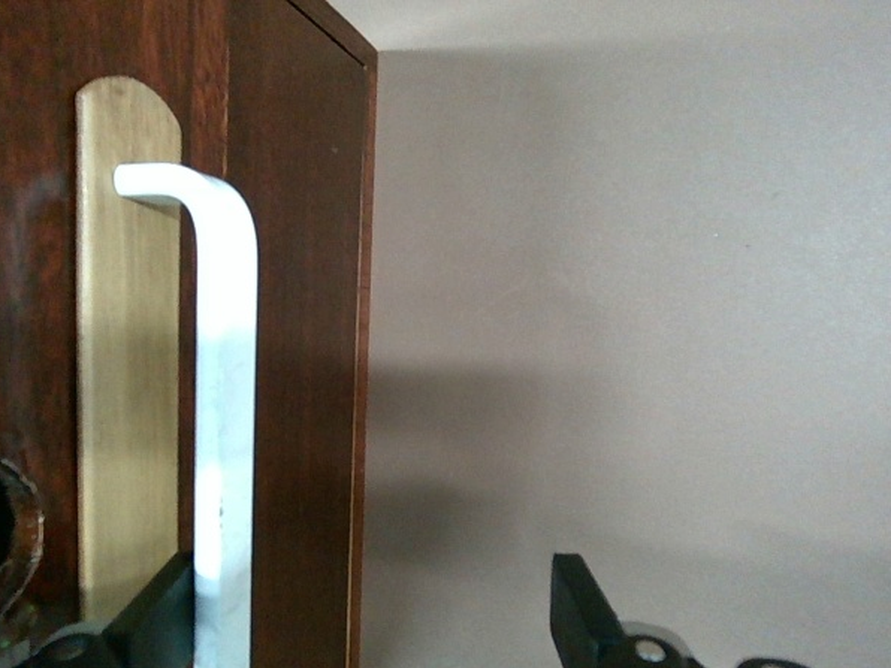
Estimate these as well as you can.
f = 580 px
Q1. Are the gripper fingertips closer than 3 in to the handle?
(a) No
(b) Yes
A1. a

